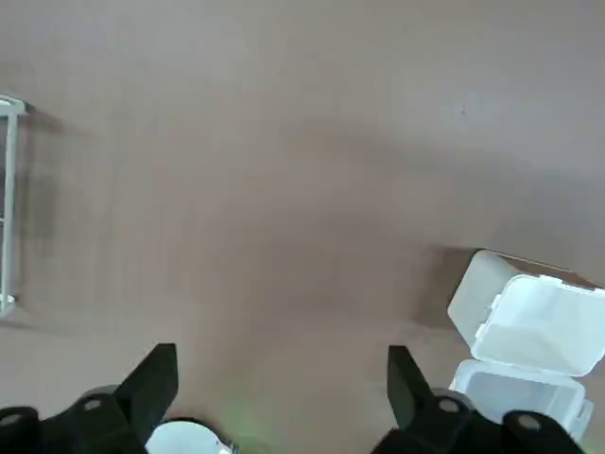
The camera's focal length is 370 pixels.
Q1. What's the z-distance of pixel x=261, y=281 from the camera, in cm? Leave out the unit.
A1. 58.5

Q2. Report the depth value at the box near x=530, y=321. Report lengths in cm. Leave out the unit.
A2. 65.4

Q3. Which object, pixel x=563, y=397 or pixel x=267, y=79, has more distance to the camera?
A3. pixel x=563, y=397

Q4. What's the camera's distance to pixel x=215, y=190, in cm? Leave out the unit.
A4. 52.4

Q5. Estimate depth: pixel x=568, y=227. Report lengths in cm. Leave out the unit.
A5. 59.7

